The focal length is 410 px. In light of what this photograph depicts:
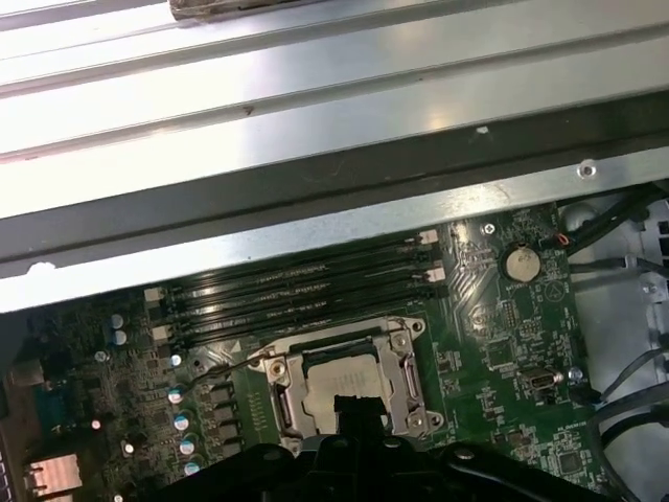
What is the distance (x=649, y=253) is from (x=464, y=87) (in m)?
0.158

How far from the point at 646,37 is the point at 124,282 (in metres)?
0.341

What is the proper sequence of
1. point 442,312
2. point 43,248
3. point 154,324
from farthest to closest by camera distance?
point 442,312 → point 154,324 → point 43,248

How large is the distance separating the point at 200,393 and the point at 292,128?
0.169m

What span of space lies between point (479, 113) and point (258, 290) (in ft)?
0.580

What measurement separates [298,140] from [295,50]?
56 millimetres

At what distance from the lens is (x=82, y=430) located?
0.744ft

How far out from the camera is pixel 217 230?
0.085 meters

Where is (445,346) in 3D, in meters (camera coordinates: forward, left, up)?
(0.242, -0.065, -0.053)

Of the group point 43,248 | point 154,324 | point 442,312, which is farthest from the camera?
point 442,312

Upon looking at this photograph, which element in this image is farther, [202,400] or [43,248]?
[202,400]

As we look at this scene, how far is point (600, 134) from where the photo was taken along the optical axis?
88mm

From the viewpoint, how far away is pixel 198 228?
0.085 meters

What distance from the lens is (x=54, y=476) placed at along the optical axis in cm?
20.2

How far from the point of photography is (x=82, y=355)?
23.1cm

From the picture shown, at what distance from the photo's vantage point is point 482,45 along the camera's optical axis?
0.263m

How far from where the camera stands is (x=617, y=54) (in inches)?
10.45

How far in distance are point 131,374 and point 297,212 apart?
197 millimetres

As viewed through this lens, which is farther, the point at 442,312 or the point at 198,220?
the point at 442,312

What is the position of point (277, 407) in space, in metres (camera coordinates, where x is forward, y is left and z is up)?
(0.231, 0.032, -0.085)

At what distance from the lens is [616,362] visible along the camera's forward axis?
0.263 m

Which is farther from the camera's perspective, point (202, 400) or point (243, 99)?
point (243, 99)

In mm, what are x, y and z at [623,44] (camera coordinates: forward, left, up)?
(266, -188, 138)
